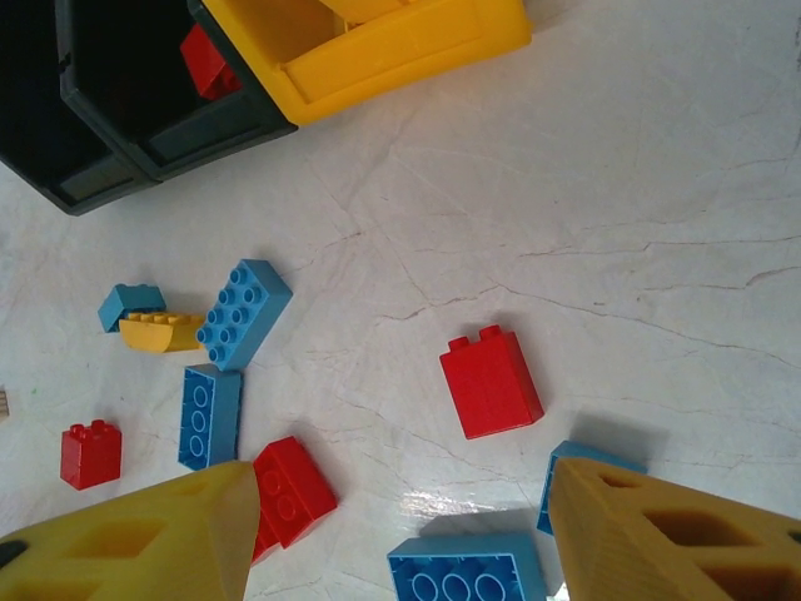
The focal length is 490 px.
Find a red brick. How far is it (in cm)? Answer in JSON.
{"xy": [491, 381], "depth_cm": 20.5}
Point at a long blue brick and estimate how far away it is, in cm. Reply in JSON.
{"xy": [247, 312], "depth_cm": 28.2}
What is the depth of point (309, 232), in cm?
28.0
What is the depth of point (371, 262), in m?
0.26
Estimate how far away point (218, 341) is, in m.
0.30
